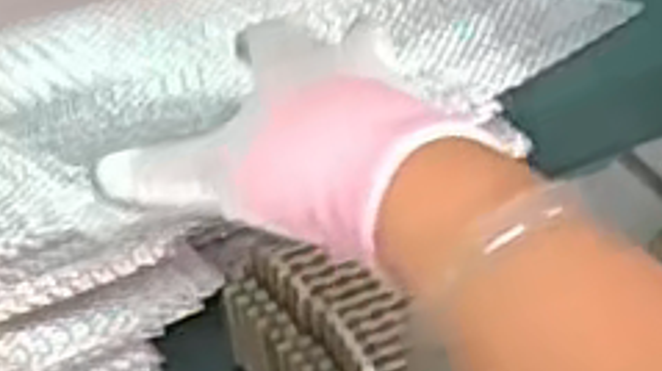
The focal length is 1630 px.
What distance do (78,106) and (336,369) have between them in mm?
154

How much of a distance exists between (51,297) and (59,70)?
0.339 ft

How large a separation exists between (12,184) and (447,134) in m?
0.227

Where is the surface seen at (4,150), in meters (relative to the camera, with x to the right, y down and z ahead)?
(-0.133, -0.014, 0.658)

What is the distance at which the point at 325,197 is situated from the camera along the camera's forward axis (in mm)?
498

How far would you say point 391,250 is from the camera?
18.79 inches

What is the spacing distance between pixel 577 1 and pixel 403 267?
0.320m

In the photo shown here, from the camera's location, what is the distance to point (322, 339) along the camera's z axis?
667 millimetres

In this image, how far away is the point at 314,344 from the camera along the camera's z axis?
668 mm

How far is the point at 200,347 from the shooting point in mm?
729

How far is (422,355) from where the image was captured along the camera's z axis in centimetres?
47.5

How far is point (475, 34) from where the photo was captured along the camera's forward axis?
743 millimetres

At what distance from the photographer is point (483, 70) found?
740 millimetres

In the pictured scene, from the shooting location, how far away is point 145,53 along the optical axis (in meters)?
0.710

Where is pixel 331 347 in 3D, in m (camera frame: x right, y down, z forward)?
(0.000, 0.065, 0.663)

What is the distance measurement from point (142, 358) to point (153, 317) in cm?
1.8

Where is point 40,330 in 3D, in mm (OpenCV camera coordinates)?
(-120, 60, 669)
